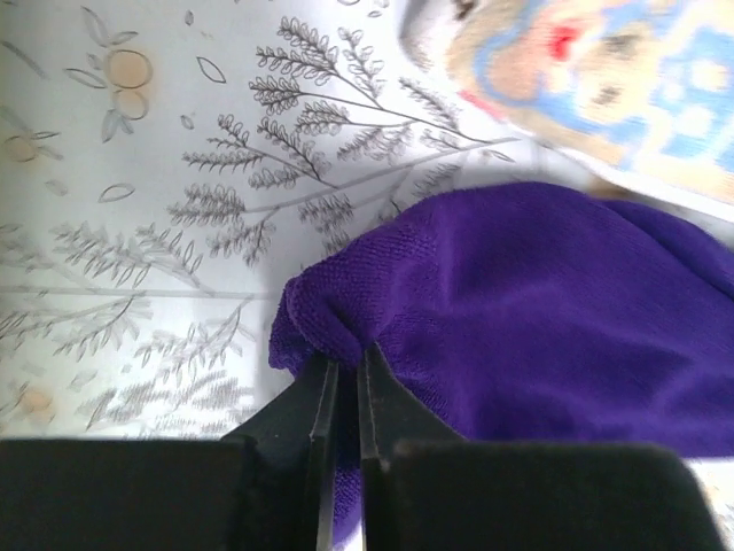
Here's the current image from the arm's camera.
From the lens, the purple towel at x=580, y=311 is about 193 mm away.
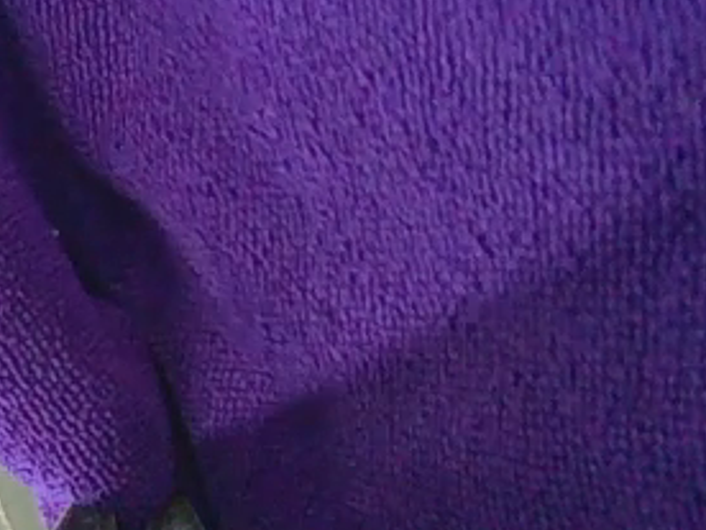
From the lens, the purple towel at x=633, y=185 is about 94 mm away.
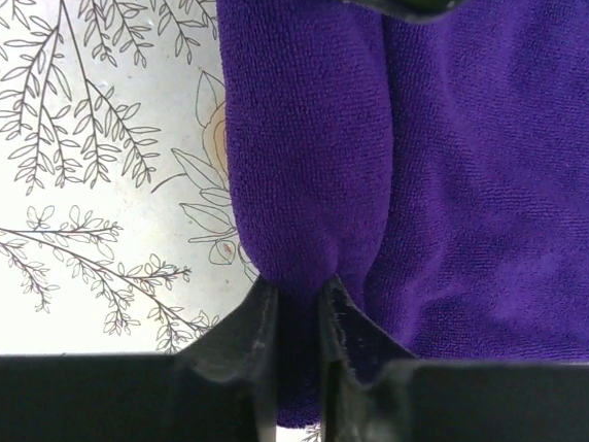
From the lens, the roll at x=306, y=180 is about 119 mm away.
